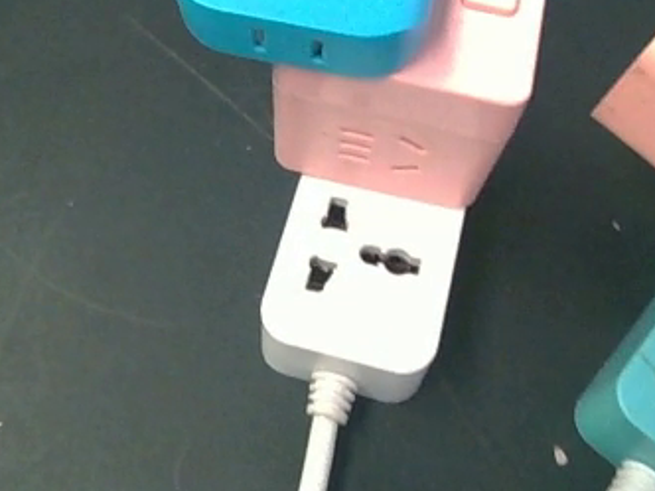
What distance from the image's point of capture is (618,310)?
0.246 m

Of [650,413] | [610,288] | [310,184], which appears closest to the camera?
[650,413]

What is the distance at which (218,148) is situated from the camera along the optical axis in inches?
10.30

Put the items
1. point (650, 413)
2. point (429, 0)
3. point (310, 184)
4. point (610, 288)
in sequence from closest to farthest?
point (429, 0)
point (650, 413)
point (310, 184)
point (610, 288)

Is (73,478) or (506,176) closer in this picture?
(73,478)

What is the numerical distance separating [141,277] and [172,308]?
0.015 meters

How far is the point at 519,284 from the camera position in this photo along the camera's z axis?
0.814 ft

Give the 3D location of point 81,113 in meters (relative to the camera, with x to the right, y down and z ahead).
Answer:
(-0.085, -0.046, 0.265)

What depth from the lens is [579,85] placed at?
28.1 cm

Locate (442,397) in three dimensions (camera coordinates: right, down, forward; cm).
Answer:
(3.4, 4.5, 23.2)

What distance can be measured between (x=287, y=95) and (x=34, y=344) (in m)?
0.111

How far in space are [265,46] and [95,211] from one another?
0.367 feet

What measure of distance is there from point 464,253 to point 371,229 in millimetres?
46

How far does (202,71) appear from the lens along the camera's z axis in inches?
10.80

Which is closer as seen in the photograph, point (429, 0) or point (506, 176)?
point (429, 0)

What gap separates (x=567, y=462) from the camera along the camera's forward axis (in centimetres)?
22.6

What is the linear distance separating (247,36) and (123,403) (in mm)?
119

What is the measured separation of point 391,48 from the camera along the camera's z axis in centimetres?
15.8

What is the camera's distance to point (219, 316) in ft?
0.782

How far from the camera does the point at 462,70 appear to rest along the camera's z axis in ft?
0.558

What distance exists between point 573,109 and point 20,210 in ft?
0.635

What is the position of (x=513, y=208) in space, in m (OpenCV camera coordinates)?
(0.062, -0.013, 0.259)

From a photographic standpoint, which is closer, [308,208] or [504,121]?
[504,121]
